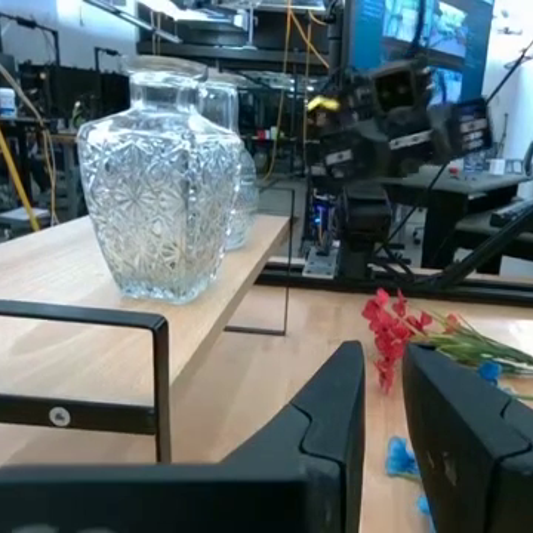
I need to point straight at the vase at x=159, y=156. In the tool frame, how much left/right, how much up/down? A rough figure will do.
Aligning the claw with the vase at x=159, y=156 in the tool frame takes 10 centimetres to the left and 3 centimetres up.

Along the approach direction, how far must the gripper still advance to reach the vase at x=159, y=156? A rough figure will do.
Along the tool axis, the vase at x=159, y=156 sits beyond the tool tip by 15 centimetres.

